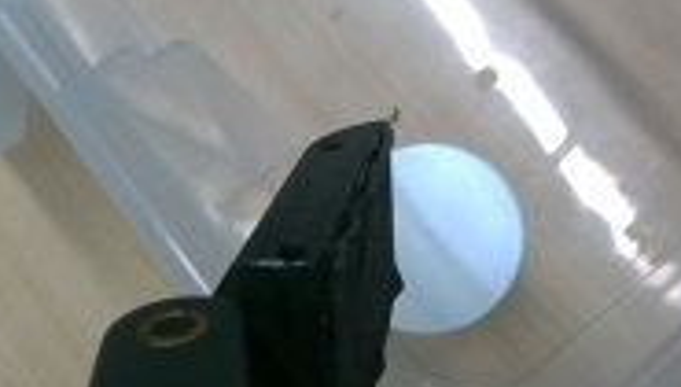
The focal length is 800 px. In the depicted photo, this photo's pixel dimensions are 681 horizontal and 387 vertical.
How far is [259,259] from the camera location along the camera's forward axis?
3.01 inches

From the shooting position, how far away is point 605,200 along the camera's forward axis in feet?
0.70

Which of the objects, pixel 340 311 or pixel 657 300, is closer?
pixel 340 311

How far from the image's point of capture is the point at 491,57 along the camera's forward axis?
22.5cm

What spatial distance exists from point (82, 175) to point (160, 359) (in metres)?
0.18

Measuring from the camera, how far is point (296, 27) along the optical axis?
237 millimetres

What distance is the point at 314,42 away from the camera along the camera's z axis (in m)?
0.23

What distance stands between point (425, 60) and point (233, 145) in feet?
0.19

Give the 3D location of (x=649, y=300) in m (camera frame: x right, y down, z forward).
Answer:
(0.084, 0.030, 0.209)

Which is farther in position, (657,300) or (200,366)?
(657,300)

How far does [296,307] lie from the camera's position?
7.6 centimetres

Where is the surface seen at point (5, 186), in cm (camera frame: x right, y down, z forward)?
(-9.2, -0.3, 24.8)

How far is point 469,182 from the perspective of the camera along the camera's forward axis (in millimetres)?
222

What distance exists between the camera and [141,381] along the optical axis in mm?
68

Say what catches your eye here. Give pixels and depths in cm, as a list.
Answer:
- white ball [454, 241]: 22.1 cm

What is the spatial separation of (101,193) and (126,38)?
0.149 ft

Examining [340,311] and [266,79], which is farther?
[266,79]

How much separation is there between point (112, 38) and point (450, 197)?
10.9cm
